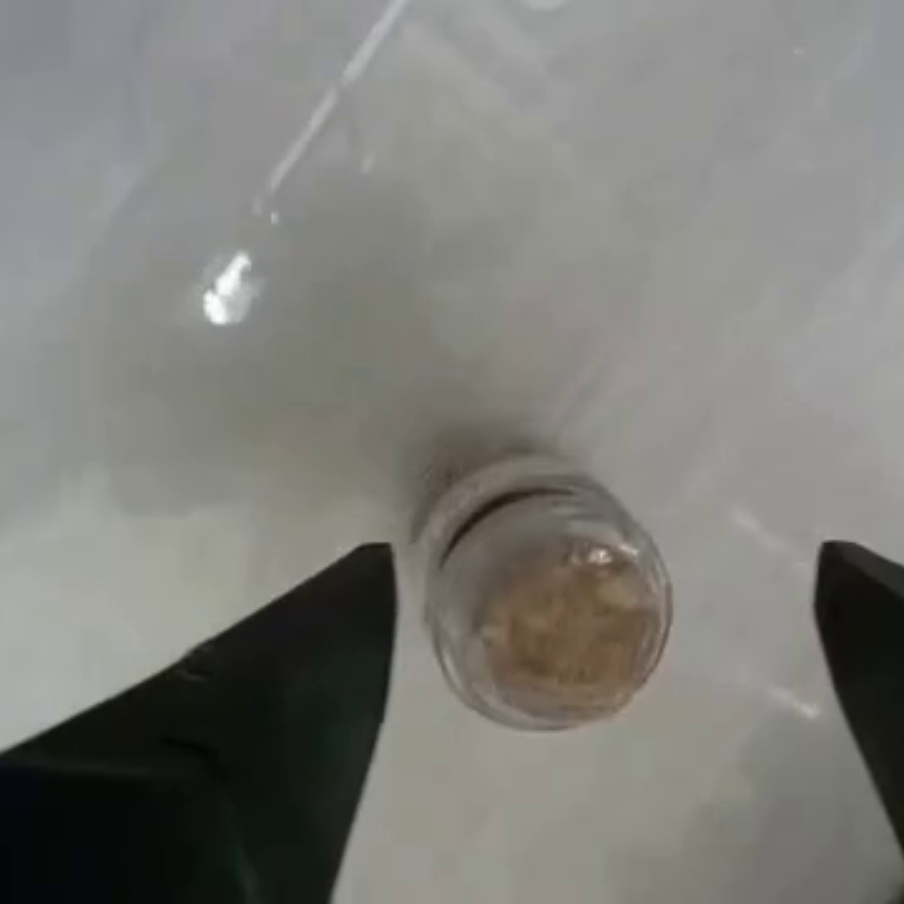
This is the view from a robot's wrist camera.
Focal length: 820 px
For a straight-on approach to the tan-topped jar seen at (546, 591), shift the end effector 1.1 cm to the left and 1.1 cm down.
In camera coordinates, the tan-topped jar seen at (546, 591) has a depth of 13.1 cm.
